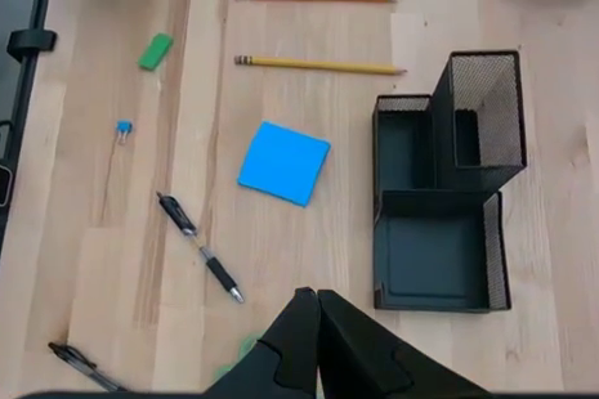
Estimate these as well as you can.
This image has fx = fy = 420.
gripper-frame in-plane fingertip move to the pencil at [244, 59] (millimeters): left: 45; up: 76
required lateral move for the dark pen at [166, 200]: left
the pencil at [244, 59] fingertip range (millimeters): 423
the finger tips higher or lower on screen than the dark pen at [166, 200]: lower
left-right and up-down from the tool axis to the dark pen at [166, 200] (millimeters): left: 123; down: 64
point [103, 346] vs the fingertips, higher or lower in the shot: lower
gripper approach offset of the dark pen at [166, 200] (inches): 12.8
